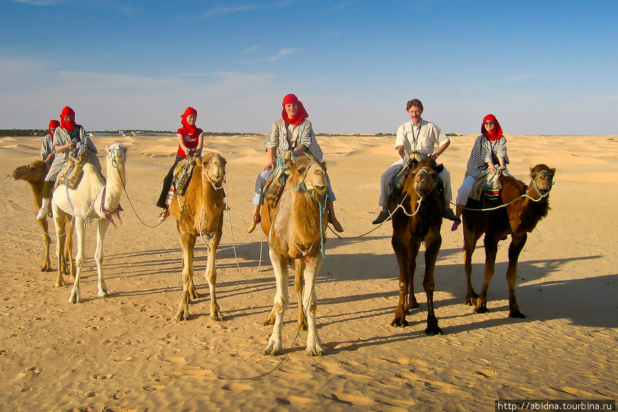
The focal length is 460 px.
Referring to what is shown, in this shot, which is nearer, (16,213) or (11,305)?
(11,305)

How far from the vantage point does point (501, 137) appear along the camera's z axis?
329 inches

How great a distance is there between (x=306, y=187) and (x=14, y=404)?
3.55 metres

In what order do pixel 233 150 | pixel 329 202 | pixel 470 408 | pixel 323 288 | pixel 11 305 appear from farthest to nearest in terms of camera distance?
pixel 233 150 → pixel 323 288 → pixel 11 305 → pixel 329 202 → pixel 470 408

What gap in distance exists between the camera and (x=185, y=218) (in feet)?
23.6

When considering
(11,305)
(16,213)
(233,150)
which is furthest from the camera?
(233,150)

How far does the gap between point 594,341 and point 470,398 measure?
3261mm

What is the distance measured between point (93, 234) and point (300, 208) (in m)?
10.3

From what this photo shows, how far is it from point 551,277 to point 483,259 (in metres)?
1.81

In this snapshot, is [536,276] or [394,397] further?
[536,276]

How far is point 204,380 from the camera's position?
15.4ft

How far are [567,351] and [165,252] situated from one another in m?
8.91

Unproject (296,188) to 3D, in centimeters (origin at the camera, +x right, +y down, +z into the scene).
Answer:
(-14, -19, 507)

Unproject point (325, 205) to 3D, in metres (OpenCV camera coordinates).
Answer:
(0.18, 0.00, 5.10)

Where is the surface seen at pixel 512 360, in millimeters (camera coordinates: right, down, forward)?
(2427, 1838, 5484)

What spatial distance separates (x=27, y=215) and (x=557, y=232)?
16.9 m

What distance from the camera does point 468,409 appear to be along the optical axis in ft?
13.2

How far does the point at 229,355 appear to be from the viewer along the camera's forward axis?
18.2ft

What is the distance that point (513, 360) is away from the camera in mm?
5484

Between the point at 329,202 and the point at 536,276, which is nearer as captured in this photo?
the point at 329,202

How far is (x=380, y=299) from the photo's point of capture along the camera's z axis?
8.26m

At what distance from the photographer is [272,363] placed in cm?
525

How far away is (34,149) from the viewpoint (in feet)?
124
